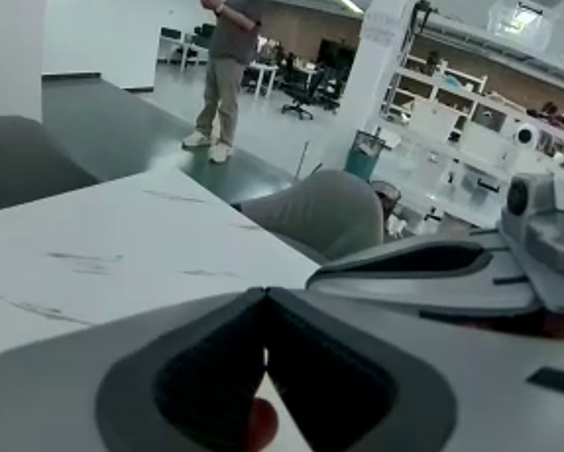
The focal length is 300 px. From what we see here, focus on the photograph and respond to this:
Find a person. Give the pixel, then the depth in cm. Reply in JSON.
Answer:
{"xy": [228, 52], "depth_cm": 187.1}

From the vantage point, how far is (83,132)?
2.21 m

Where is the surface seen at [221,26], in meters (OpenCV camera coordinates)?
(-0.443, -1.444, 1.799)

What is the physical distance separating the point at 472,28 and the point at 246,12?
5.208 ft

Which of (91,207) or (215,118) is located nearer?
(91,207)

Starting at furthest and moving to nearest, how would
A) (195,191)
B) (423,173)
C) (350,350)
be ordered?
(423,173)
(195,191)
(350,350)

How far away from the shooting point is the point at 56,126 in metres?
2.14

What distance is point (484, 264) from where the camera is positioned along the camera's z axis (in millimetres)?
129

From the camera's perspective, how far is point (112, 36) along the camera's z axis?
328.6 cm

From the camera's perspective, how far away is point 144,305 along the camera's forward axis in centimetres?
41.8

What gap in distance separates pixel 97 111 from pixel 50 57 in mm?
1346

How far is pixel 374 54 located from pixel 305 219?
1.51 metres

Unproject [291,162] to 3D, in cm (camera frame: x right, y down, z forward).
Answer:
(11.1, -68.5, 316.3)

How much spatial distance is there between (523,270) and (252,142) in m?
3.40

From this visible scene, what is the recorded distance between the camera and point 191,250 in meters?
0.54

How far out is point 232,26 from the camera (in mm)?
1770

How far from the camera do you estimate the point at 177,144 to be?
2.56 meters

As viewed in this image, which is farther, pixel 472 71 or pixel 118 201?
pixel 472 71
